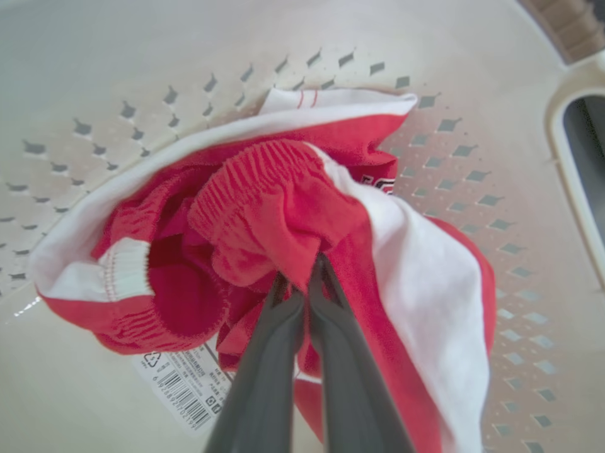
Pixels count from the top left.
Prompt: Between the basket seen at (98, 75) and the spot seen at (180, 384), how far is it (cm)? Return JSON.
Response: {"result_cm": 17.7}

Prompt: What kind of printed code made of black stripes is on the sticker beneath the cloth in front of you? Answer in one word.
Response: Barcode

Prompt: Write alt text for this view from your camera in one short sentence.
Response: A dark gripper reaches for a crumpled red and white garment in a pale plastic basket.

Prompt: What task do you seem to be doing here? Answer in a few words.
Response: Picking up clothing from a basket

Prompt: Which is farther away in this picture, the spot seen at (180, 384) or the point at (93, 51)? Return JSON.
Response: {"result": "spot seen at (180, 384)"}

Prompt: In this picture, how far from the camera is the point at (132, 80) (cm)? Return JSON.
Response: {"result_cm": 8.0}

